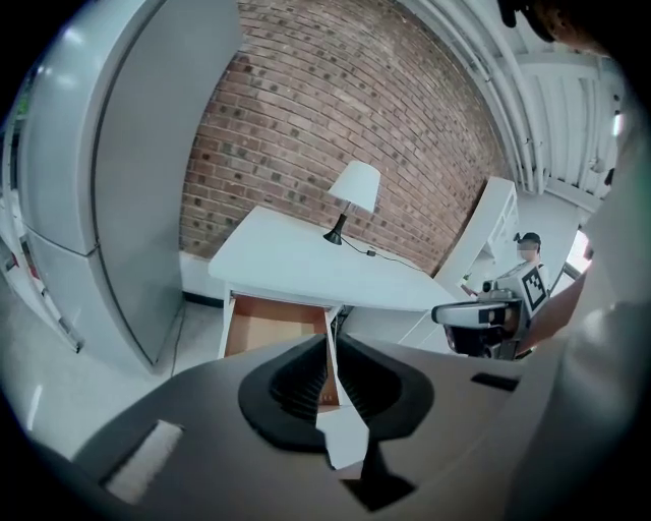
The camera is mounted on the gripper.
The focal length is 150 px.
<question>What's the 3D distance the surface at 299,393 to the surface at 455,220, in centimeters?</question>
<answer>Approximately 178.5 centimeters</answer>
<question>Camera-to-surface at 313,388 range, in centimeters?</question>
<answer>Approximately 8.1 centimeters</answer>
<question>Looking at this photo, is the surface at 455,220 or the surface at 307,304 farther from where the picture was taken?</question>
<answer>The surface at 455,220</answer>
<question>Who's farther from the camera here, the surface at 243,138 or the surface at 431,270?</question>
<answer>The surface at 431,270</answer>
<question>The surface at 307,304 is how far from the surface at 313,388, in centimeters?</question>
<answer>Approximately 36.4 centimeters</answer>
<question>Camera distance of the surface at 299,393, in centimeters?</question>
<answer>Approximately 6.8 centimeters</answer>
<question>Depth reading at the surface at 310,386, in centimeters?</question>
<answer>Approximately 7.9 centimeters</answer>
